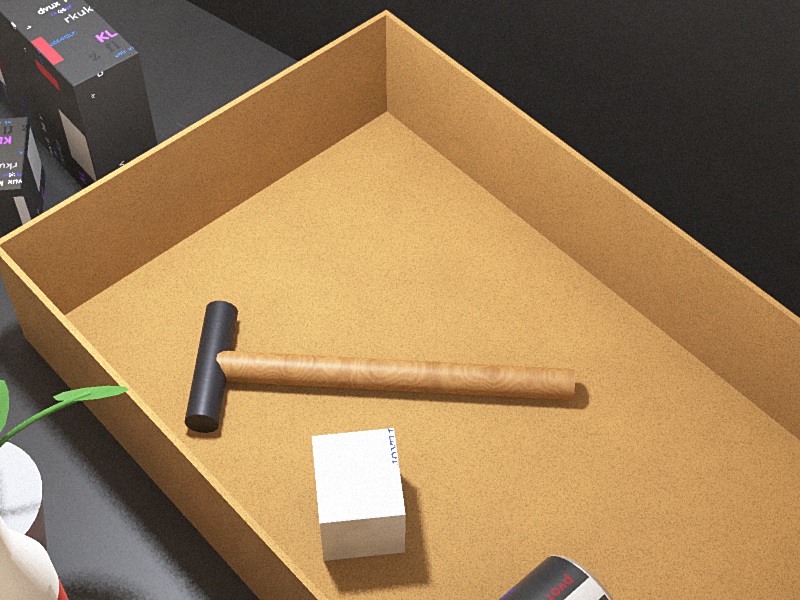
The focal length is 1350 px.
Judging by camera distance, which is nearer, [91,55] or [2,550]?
[2,550]

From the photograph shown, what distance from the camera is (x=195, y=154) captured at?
3.645ft

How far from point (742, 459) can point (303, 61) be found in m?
0.485

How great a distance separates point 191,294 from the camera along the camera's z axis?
1.135m

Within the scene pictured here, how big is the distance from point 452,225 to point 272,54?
0.921ft

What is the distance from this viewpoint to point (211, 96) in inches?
50.52

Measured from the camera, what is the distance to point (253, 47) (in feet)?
4.347

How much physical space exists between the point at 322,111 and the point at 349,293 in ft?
0.574

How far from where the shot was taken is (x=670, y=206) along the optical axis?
1337mm

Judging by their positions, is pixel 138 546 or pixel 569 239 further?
pixel 569 239

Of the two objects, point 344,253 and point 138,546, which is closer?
point 138,546

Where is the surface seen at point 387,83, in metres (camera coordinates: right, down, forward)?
(-0.011, -0.199, 1.238)

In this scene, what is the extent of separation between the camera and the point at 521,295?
3.722 ft

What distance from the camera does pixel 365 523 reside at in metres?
0.947

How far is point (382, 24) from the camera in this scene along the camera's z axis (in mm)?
1179

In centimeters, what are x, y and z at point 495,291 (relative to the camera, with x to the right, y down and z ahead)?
(8.1, -0.7, 113.7)

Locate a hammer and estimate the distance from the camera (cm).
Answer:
[347,373], 105.8 cm

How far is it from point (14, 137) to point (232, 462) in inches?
13.70
